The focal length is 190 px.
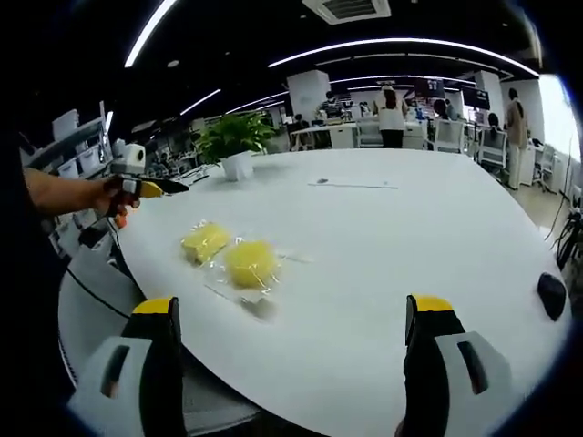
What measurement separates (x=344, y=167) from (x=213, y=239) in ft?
1.880

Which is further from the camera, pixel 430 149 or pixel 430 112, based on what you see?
pixel 430 112

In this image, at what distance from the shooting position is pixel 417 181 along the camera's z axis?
510mm

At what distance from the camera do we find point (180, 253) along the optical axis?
0.411 metres

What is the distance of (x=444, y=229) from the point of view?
11.65 inches

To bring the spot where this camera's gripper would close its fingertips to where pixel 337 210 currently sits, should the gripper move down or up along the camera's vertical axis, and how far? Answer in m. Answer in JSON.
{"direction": "up", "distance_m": 0.065}

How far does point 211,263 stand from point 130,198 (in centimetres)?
23.3

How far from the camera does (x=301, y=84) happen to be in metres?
4.841

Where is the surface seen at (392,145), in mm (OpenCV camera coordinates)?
(1404, -984, 2333)

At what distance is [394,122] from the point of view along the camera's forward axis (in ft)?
6.909

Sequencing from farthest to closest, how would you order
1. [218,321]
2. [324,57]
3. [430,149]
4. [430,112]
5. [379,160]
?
1. [324,57]
2. [430,112]
3. [430,149]
4. [379,160]
5. [218,321]

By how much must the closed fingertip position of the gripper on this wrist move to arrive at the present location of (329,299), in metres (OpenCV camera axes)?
(0.038, 0.061, 0.114)

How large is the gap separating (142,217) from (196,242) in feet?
2.304

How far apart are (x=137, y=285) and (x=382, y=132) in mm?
2885

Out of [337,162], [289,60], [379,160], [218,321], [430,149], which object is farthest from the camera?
[289,60]

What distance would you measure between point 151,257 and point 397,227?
61.4 cm

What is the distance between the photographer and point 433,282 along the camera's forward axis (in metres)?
0.211

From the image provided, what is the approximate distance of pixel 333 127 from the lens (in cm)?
296.0

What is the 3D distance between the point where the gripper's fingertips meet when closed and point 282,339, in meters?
0.123

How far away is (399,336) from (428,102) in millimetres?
3449

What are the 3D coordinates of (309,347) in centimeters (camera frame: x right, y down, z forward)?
(1.9, 15.4, 18.3)

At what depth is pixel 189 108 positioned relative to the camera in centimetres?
473.1

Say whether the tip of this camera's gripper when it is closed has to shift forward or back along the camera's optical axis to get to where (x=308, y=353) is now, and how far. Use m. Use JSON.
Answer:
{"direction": "forward", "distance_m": 0.048}

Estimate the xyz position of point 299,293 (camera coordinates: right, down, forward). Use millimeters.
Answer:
(9, 115, 262)

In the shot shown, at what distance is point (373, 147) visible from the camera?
287.2 cm

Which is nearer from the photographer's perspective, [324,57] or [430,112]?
[430,112]

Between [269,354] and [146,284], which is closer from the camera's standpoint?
[269,354]
